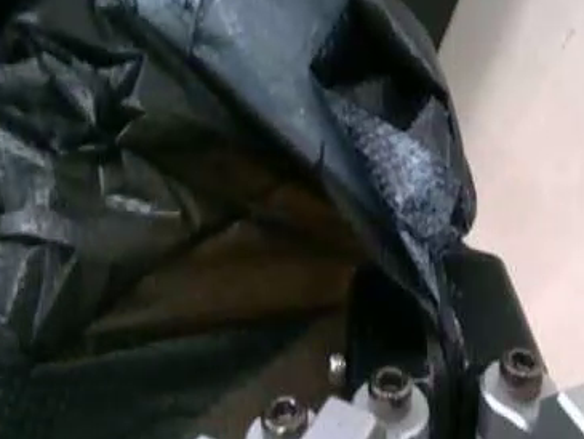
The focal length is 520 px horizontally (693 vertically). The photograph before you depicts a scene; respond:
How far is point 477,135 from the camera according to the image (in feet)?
1.301

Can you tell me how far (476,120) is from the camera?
393 millimetres

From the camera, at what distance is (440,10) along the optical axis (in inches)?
13.10

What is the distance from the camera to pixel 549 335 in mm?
410

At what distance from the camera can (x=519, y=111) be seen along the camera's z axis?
36.3cm

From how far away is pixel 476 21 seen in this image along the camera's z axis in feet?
1.199

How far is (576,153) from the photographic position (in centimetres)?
34.2

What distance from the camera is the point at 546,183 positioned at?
0.367 meters
